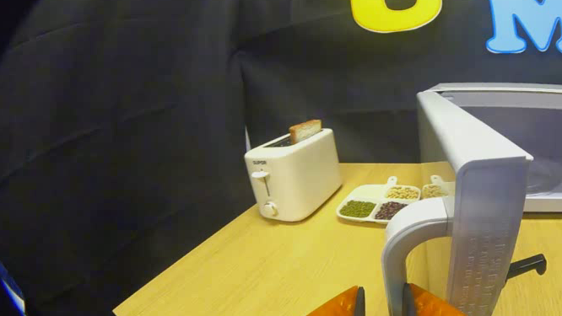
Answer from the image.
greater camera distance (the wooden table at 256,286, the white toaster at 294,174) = the white toaster
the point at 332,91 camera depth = 0.840 meters
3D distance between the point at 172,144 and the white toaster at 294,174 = 0.488 meters
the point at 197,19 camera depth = 0.817 meters
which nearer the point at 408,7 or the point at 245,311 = the point at 245,311
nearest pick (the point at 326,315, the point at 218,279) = the point at 326,315
